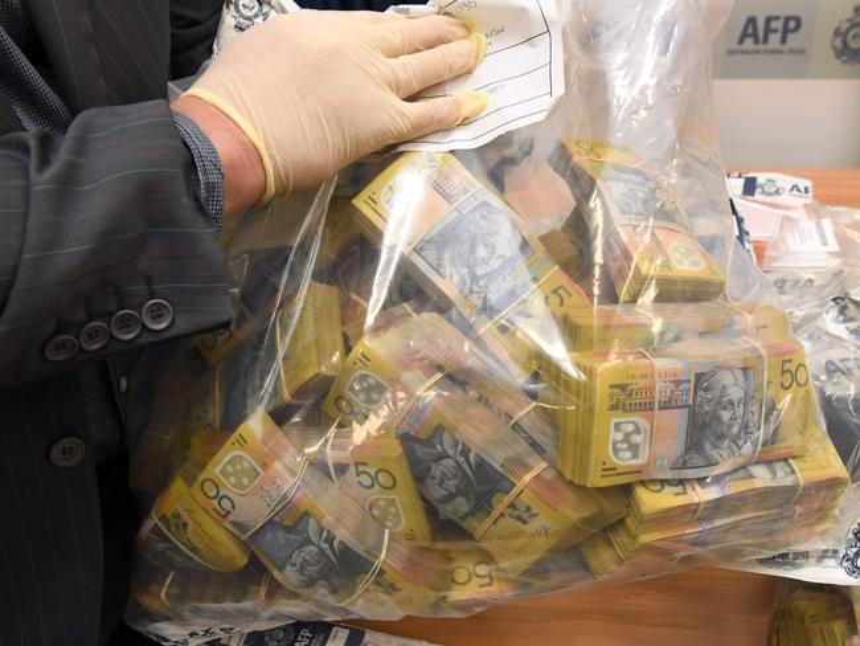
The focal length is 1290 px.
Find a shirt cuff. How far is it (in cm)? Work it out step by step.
Pixel: (204, 167)
Edge pixels: (183, 114), (220, 232)
Span in pixels = √((220 - 183)² + (232 - 114)²) = 124 px
Real span ≈ 6.9 cm
Depth = focal length · real span / span in pixels = 1290 · 6.9 / 124 = 71.8 cm
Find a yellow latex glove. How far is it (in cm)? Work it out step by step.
Pixel: (339, 88)
Edge pixels: (185, 93), (482, 58)
Span in pixels = √((482 - 185)² + (93 - 58)²) = 299 px
Real span ≈ 18.8 cm
Depth = focal length · real span / span in pixels = 1290 · 18.8 / 299 = 81.1 cm
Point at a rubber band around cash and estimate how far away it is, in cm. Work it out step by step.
Pixel: (762, 396)
Edge pixels: (757, 458), (758, 343)
Span in pixels = √((758 - 757)² + (458 - 343)²) = 115 px
Real span ≈ 6.8 cm
Depth = focal length · real span / span in pixels = 1290 · 6.8 / 115 = 76.3 cm
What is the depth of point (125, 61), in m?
0.786
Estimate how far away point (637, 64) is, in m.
0.899
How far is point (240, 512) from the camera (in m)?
0.757
